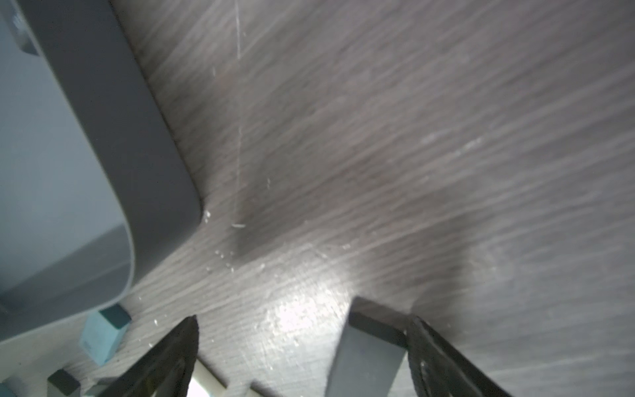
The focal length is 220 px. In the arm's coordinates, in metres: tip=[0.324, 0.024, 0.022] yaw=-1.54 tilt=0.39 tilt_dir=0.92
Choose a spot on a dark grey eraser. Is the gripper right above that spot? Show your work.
Dark grey eraser: at (369, 347)
Spot straight below the gripper: (316, 306)
Gap right in the image ≈ 0.026 m
Gap up in the image ≈ -0.011 m
Image right, in the arm's axes = (cos(yaw), sin(yaw)) = (cos(-1.54), sin(-1.54)) = (0.031, -1.000)
Image up, in the arm's axes = (-sin(yaw), cos(yaw)) = (1.000, 0.031)
Move = gap right × image right + gap up × image up = 0.026 × (0.031, -1.000) + (-0.011) × (1.000, 0.031) = (-0.010, -0.026) m
Target = tip + move = (0.324, 0.024) + (-0.010, -0.026) = (0.314, -0.002) m
Length of the move = √((-0.010)² + (-0.026)²) = 0.028 m
Lined up (within 0.02 m)? 0.028 ≥ 0.02, so no
